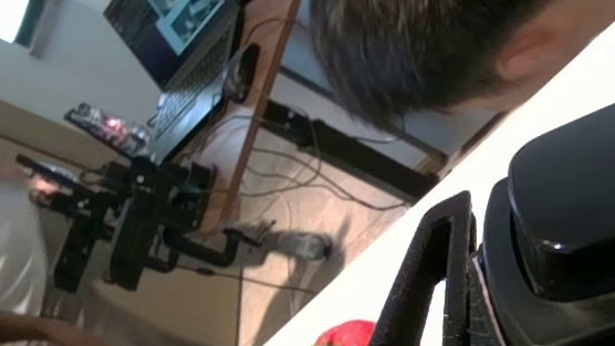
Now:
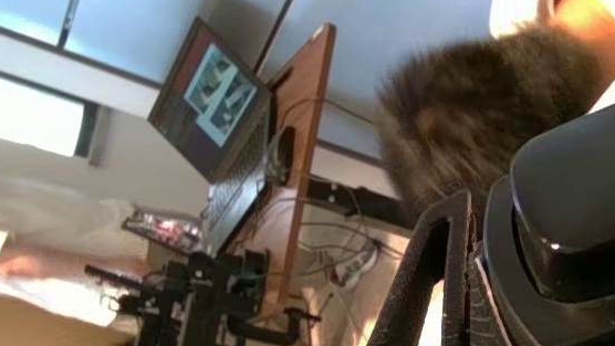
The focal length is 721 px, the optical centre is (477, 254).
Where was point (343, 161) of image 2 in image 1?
[301, 91]
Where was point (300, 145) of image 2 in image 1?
[263, 64]
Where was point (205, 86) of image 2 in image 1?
out of view
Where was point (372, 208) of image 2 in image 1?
[328, 141]
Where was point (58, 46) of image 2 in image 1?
out of view
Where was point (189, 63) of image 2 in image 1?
out of view
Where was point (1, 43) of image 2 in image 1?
out of view
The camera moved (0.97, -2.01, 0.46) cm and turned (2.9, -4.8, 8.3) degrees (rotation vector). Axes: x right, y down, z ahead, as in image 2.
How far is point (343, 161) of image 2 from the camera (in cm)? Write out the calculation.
Same point in image 1: (301, 91)
Lens distortion: small
Corrected for the turn = (301, 91) rotated by (-2.9, 4.8, -8.3) degrees = (347, 153)
Disparity in y = 153 - 161 = -8 px, too small to triangulate
Depth by eye ≈ 186.6 cm
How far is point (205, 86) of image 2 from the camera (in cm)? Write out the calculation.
Same point in image 1: out of view, so can't triangulate
Depth by eye ≈ 143.6 cm
